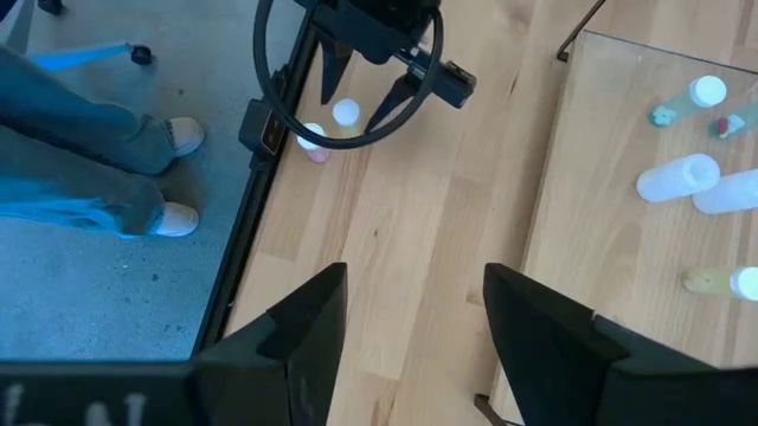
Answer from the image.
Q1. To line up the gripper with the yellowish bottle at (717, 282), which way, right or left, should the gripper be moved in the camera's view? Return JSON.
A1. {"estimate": "right"}

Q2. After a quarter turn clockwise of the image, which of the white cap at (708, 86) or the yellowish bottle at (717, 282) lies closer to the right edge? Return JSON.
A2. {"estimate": "the white cap"}

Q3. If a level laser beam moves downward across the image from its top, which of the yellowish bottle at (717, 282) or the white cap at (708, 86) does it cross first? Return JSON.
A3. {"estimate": "the white cap"}

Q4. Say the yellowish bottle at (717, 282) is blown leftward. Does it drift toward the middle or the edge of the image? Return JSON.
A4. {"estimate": "the middle"}

